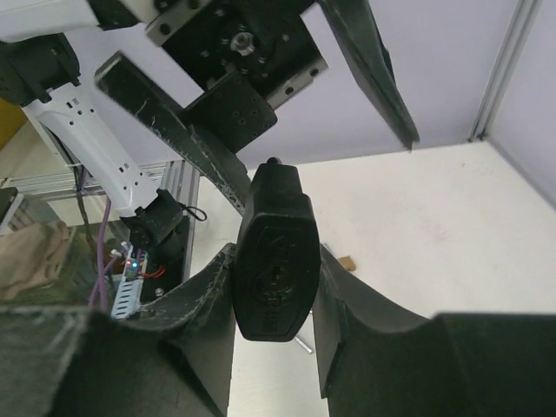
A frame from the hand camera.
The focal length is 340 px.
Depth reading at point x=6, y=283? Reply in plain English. About 82.2 centimeters from the camera.
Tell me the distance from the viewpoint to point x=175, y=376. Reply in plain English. The depth is 5.9 centimeters.
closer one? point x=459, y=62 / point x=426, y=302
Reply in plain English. The nearer one is point x=426, y=302.
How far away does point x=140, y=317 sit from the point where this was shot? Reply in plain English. It's 7.1 centimeters away.
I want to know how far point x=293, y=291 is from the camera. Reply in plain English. Maybe 11.6 centimeters.
